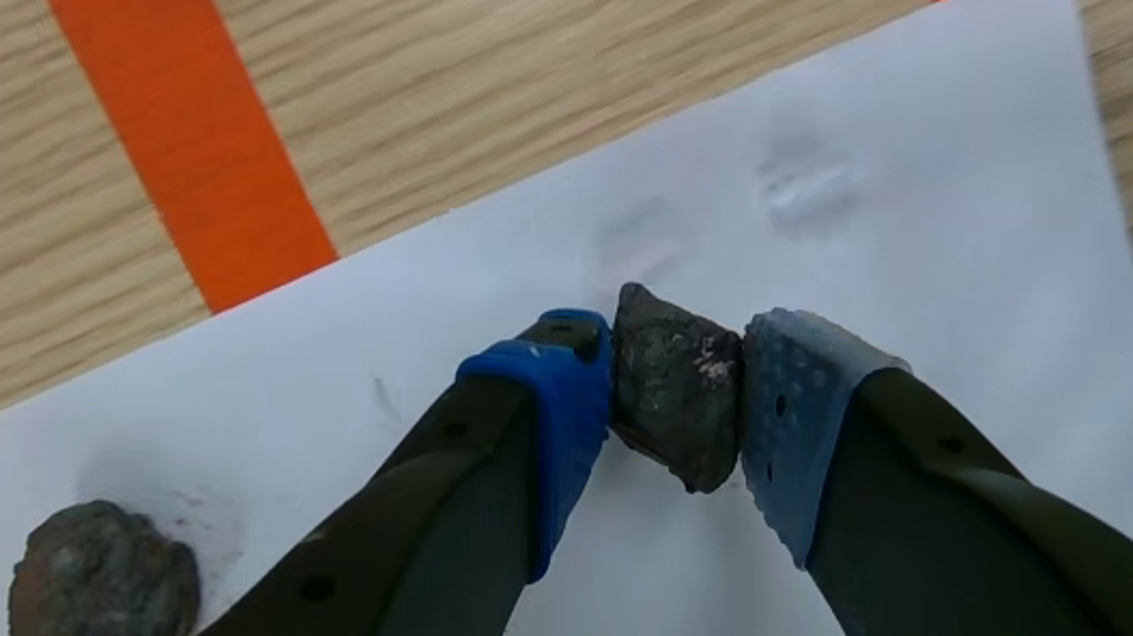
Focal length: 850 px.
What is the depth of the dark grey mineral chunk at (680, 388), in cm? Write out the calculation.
Actual size ≈ 2.2 cm
Edge pixels: (613, 388), (740, 388)
Apparent size = 740 − 613 = 127 px
Distance from the camera = focal length × actual size ÷ apparent size = 850 × 2.2 ÷ 127 = 14.7 cm
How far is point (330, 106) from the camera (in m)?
0.12
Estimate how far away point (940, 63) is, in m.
0.13
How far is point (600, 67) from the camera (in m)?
0.12
